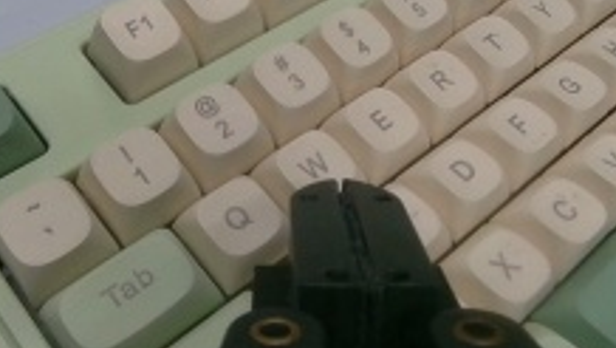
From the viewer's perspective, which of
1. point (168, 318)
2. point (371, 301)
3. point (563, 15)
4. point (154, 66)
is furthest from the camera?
point (563, 15)

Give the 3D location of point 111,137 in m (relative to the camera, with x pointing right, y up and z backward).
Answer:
(-0.040, 0.007, -0.123)

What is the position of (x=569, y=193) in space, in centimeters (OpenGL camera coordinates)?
(5.2, -0.4, -12.6)

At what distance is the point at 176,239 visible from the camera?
0.363 ft

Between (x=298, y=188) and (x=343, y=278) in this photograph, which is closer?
(x=343, y=278)

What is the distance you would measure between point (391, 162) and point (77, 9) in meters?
0.112

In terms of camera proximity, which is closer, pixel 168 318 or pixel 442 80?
pixel 168 318

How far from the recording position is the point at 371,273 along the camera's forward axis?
3.06 inches

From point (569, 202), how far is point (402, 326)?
6.5 cm

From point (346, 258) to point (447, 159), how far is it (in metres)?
0.054

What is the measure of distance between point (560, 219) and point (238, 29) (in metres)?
0.078

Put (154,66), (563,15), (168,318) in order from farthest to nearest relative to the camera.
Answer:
(563,15) > (154,66) > (168,318)

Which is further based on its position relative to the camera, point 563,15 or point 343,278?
point 563,15

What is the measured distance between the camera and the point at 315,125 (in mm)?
130

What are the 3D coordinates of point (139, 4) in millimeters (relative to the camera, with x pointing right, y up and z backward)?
(-36, 36, -129)

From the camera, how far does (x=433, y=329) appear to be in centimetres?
7.0

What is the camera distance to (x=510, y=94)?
142 millimetres

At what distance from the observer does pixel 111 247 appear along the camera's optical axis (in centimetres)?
10.9

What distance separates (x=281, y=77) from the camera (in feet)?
0.420

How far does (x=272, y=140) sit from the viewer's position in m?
0.127

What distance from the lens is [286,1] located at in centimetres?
14.3

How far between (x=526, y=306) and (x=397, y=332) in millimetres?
47

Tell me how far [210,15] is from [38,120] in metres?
0.042
